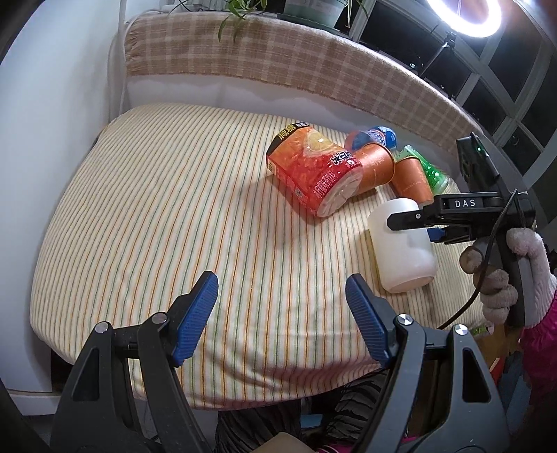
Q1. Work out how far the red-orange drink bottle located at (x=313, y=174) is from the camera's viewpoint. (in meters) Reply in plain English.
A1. Roughly 0.212 m from the viewpoint.

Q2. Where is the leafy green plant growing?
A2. In a pot at the back

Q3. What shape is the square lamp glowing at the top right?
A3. The glowing lamp is not square; it is a ring.

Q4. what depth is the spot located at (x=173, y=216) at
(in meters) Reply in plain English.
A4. Somewhere near 0.214 m.

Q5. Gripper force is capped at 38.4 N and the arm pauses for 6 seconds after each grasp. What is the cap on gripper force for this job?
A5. 38.4 N

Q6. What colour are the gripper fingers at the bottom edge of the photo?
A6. The gripper fingers are black.

